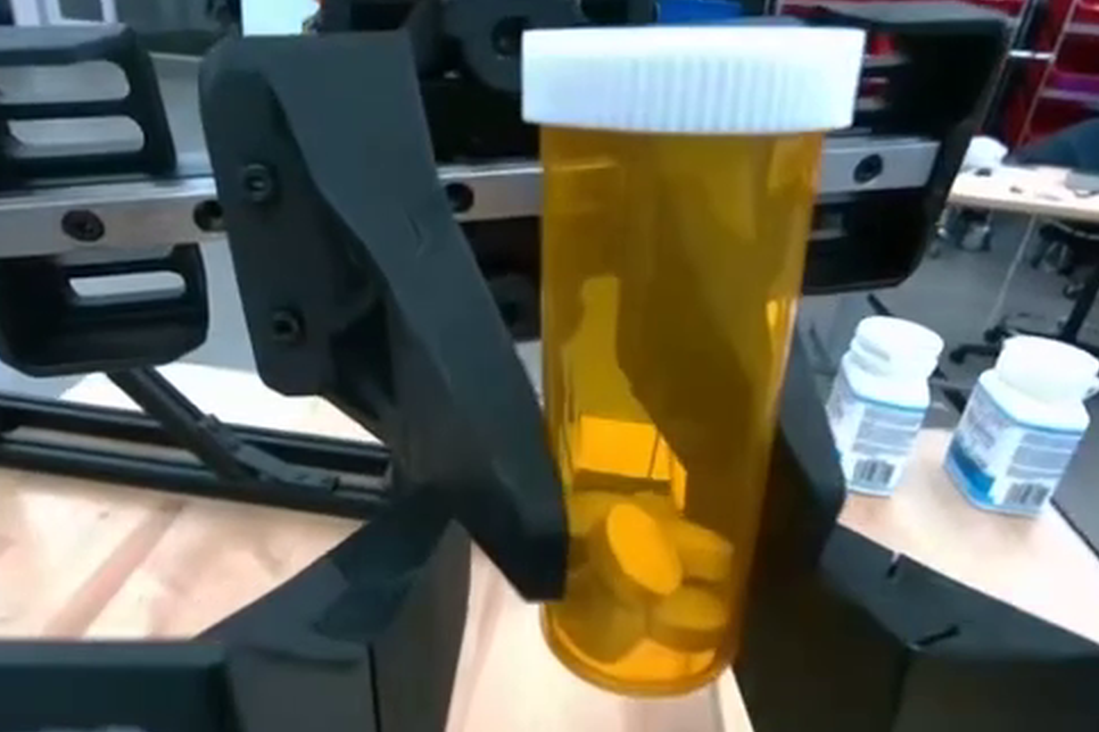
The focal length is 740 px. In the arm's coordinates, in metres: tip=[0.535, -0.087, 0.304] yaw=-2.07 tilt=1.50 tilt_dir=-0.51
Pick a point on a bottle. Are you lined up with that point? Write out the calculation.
Bottle: at (879, 401)
Where the gripper would land if lowered straight down: below the image
Gap right in the image ~ 0.178 m
Gap up in the image ~ 0.226 m
Image right, in the arm's axes = (cos(yaw), sin(yaw)) = (cos(-2.07), sin(-2.07)) = (-0.479, -0.878)
Image up, in the arm's axes = (-sin(yaw), cos(yaw)) = (0.878, -0.479)
Move = gap right * image right + gap up * image up = 0.178 * (-0.479, -0.878) + 0.226 * (0.878, -0.479) = (0.113, -0.265) m
Goal = tip + move = (0.535, -0.087) + (0.113, -0.265) = (0.648, -0.352) m
Length of the move = sqrt(0.113**2 + (-0.265)**2) = 0.288 m
Lined up (within 0.02 m)? 0.288 >= 0.02, so no
